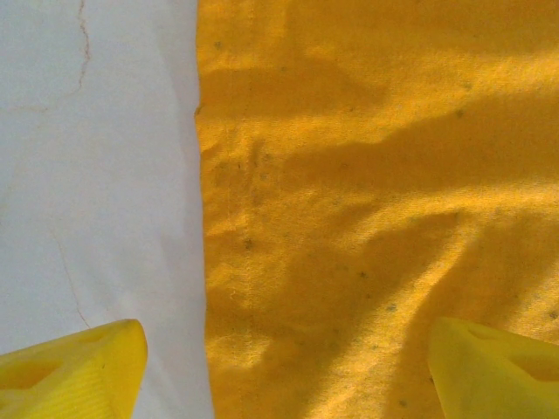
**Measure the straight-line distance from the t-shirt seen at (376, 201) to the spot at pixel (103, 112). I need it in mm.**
Approx. 120 millimeters

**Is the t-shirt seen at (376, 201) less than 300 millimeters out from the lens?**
Yes

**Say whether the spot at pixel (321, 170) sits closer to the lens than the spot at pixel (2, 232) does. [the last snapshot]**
Yes

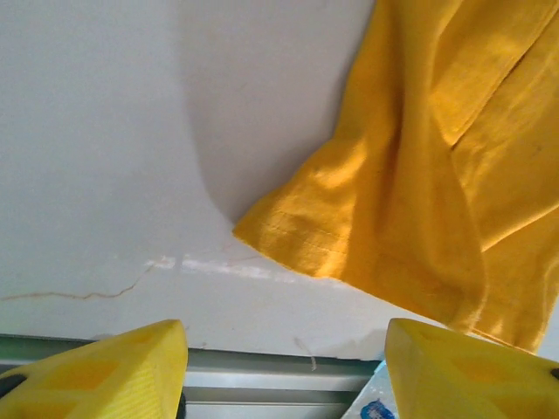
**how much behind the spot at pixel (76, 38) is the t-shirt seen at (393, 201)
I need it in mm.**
Approx. 43 millimeters

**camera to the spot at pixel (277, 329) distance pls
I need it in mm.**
Approx. 171 millimeters

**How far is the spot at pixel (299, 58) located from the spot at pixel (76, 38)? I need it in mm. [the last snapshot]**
Approx. 83 millimeters

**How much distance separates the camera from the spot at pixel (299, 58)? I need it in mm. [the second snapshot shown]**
Approx. 143 millimeters

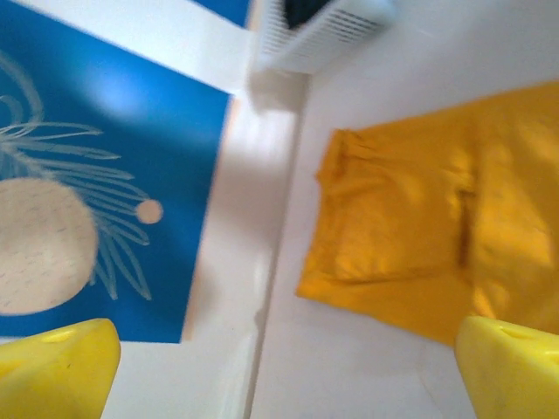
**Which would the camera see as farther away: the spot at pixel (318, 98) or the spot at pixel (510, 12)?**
The spot at pixel (318, 98)

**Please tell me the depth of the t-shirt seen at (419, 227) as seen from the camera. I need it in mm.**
Approx. 349 millimeters

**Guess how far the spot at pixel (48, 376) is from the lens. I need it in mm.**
Approx. 69 millimeters

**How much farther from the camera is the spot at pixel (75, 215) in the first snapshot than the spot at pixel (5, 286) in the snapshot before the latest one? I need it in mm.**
27 millimeters

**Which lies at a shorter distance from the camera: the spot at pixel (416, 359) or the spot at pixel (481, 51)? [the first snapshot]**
The spot at pixel (481, 51)

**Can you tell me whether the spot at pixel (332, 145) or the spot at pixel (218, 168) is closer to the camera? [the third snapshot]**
The spot at pixel (332, 145)

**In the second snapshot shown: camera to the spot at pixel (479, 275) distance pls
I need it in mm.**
Approx. 149 millimeters

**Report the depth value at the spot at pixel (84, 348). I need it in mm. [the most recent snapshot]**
Approx. 80 millimeters

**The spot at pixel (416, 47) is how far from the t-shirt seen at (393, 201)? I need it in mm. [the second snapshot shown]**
Approx. 68 millimeters

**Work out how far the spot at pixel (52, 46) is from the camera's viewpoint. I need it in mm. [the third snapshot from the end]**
Approx. 149 millimeters

